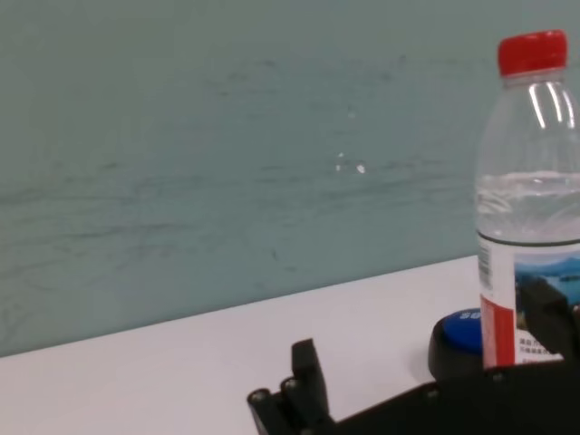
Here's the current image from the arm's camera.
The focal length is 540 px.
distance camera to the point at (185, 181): 0.531 m
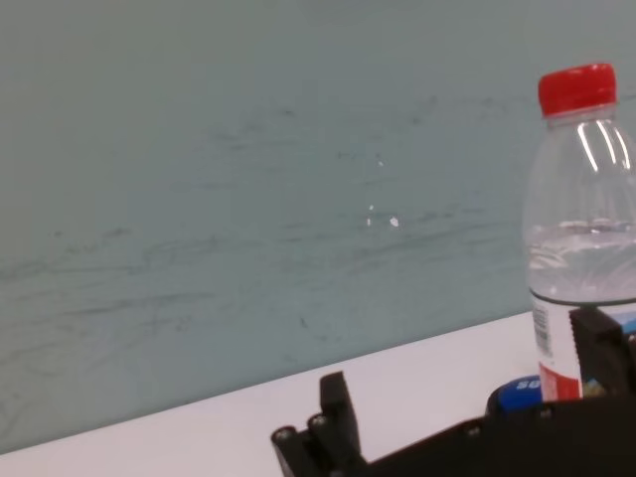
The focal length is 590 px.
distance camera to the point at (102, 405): 0.517 m
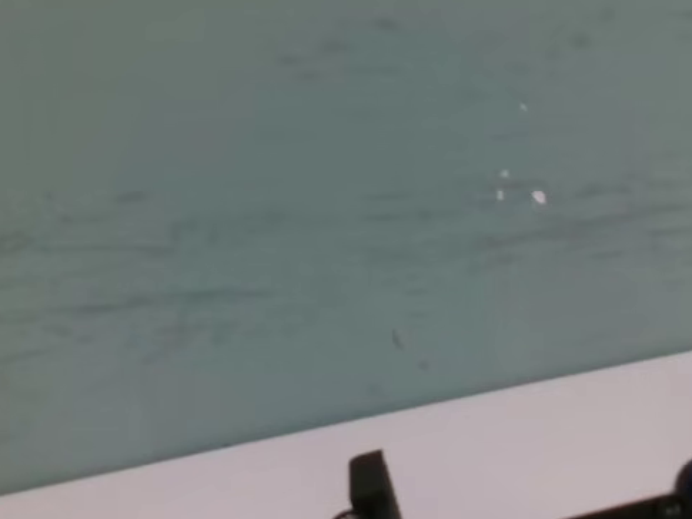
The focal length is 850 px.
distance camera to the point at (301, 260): 0.525 m
